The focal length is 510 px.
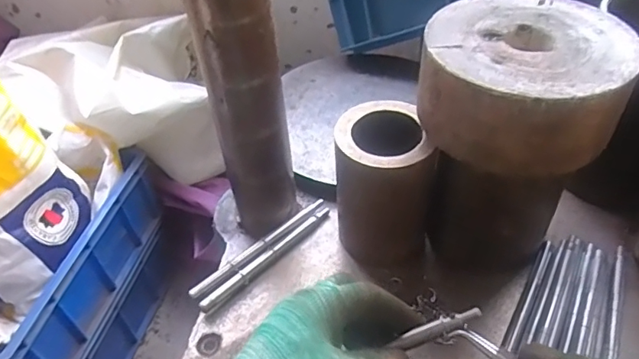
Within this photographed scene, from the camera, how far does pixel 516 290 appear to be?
0.46 meters

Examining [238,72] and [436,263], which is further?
[436,263]

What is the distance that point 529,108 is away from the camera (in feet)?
1.04

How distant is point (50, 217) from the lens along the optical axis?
30.16 inches

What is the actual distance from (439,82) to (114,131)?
0.63 meters

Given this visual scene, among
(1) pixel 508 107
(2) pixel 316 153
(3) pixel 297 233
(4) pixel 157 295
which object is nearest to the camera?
(1) pixel 508 107

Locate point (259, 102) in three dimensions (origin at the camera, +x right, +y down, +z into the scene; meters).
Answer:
(-0.051, -0.065, 0.427)

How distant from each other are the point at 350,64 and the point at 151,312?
593 millimetres

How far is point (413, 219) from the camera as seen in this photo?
46.0 cm

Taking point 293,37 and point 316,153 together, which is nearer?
point 316,153

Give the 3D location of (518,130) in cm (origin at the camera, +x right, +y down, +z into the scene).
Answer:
(13.1, -3.2, 33.1)

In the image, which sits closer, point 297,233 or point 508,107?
point 508,107

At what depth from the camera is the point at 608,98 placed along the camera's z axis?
319 mm

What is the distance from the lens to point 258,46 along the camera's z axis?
385 millimetres

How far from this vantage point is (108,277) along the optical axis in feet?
2.68

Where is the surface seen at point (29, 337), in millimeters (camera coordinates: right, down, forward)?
(-373, 203, 650)

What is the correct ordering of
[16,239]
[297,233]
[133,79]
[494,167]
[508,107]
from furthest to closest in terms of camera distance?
[133,79] → [16,239] → [297,233] → [494,167] → [508,107]

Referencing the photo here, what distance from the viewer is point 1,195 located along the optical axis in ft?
2.20

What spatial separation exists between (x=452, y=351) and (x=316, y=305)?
170 mm

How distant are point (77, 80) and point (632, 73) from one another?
2.568 feet

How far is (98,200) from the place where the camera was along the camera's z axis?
2.701ft

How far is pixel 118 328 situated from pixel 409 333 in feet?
2.18

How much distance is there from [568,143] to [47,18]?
1.14m
